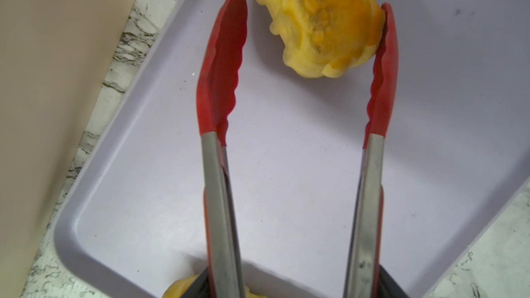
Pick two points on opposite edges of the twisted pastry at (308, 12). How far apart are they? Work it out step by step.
Real span ≈ 6.4 cm
Edges: (268, 12), (383, 12)
Span in the image = 383 − 268 = 115 px
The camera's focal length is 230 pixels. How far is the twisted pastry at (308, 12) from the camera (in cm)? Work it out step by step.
Depth = focal length × real span / span in the image = 230 × 6.4 / 115 = 12.8 cm
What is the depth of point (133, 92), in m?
0.16
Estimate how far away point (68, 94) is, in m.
0.14
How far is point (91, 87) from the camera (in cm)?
16.0
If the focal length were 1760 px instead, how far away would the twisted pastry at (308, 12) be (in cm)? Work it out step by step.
Depth = focal length × real span / span in the image = 1760 × 6.4 / 115 = 97.9 cm
